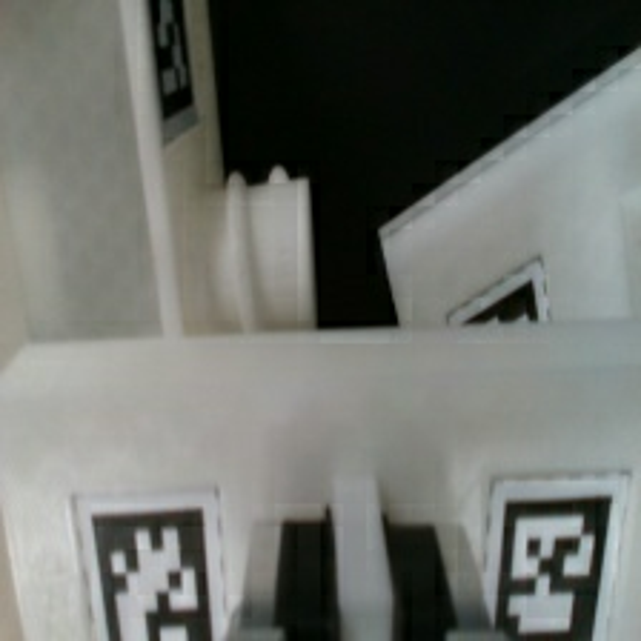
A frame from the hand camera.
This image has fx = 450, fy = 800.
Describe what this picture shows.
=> A close view of white panels or box-like parts with black and white square-patterned markers on them, a dark area behind, and gripper fingers at the bottom edge.
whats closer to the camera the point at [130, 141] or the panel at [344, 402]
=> panel at [344, 402]
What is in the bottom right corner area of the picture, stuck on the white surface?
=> A black and white printed marker
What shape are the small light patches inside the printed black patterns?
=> They are made up of small squares.
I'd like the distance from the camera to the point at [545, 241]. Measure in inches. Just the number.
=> 4.6
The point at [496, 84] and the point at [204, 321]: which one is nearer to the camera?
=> point at [204, 321]
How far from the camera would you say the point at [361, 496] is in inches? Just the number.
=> 2.8
